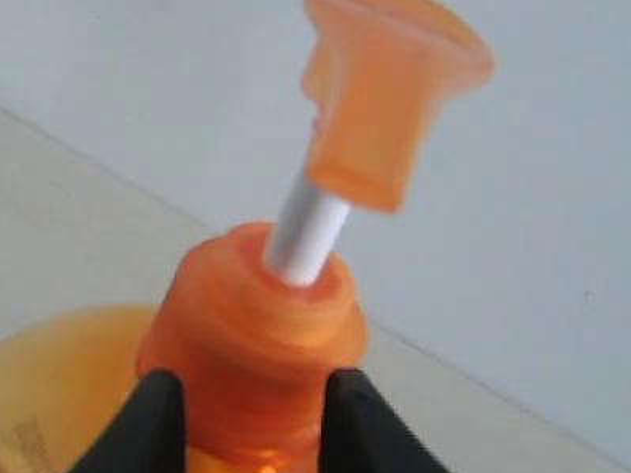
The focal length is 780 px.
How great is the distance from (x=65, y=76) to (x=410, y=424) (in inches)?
14.02

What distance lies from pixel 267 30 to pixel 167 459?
44.0cm

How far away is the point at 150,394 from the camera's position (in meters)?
0.106

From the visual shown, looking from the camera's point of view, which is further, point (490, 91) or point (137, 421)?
point (490, 91)

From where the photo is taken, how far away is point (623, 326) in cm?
52.3

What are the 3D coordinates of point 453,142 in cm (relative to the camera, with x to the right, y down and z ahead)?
(8.7, -6.0, 50.6)

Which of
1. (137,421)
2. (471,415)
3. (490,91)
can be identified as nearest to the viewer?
(137,421)

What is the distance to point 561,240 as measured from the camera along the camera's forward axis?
51.2 centimetres

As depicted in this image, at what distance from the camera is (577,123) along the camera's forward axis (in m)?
0.477

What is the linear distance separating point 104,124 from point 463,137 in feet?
0.890

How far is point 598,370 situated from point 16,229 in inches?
15.72

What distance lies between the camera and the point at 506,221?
1.698 feet

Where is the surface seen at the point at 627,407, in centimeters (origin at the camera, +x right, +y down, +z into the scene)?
(20.6, 11.4, 54.8)

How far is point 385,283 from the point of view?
0.568 meters

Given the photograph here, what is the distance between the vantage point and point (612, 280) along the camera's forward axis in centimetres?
51.3

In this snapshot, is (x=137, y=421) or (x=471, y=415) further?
(x=471, y=415)

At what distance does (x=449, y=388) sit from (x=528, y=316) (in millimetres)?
75

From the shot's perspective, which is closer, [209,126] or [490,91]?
[490,91]

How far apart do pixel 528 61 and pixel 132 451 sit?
426 millimetres

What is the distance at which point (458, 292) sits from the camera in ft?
1.809

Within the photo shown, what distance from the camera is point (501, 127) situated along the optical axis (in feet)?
1.616

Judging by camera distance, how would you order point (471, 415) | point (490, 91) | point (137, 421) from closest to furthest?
point (137, 421) < point (490, 91) < point (471, 415)

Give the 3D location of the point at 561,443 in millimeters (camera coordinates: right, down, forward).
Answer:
(169, 143, 564)
